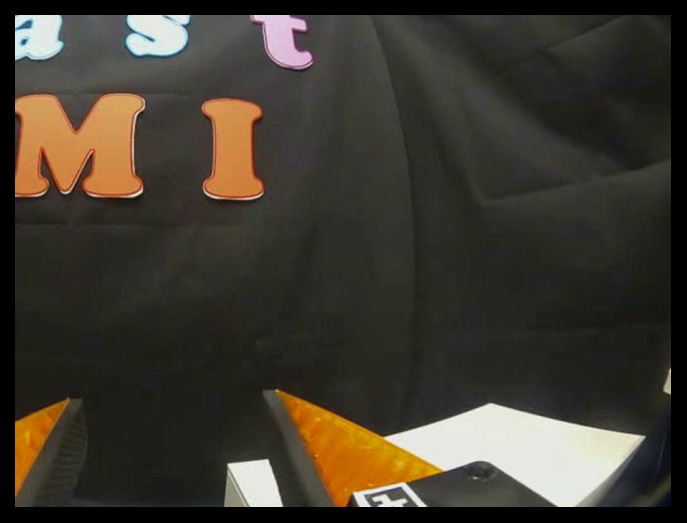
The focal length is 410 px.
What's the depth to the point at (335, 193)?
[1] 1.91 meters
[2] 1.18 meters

2

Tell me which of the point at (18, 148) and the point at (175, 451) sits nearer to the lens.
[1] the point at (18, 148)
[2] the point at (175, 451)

1

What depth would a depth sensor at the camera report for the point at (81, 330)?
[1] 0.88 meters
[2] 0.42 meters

1

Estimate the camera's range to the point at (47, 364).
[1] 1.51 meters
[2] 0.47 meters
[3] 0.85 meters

3

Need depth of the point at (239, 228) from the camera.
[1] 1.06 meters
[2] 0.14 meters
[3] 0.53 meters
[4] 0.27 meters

1

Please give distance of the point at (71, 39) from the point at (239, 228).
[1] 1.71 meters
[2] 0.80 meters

2

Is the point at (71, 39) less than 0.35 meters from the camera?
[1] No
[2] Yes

1

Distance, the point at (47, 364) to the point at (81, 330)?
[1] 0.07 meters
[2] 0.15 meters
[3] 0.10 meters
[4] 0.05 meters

2

